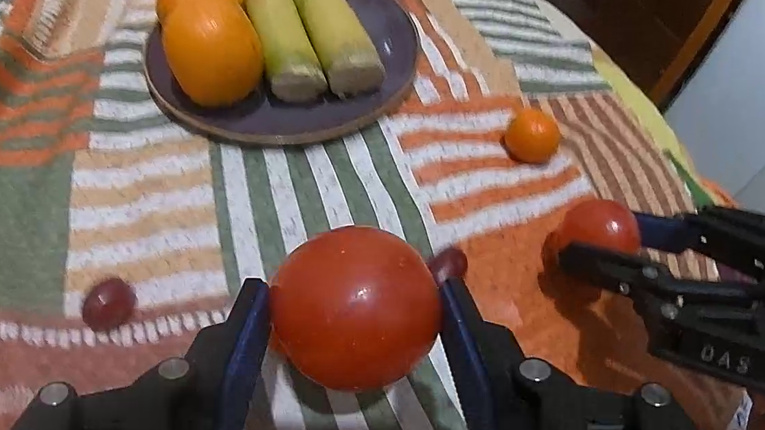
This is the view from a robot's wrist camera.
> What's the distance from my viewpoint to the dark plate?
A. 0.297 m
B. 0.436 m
A
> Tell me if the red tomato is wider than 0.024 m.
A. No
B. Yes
B
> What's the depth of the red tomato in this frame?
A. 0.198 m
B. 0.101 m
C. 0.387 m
B
